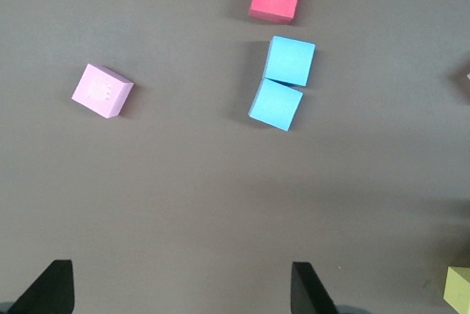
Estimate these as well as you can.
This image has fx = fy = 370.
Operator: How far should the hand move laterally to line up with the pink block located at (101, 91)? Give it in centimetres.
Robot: Left: 14.5 centimetres.
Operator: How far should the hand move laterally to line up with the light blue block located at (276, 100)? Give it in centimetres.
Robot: Right: 11.4 centimetres.
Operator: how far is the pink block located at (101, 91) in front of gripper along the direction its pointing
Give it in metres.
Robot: 0.399 metres.
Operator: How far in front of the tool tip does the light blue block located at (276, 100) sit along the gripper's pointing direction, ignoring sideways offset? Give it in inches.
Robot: 15.2 inches.
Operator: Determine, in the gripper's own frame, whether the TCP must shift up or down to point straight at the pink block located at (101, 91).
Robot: Up.
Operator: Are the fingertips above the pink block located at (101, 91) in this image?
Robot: No.
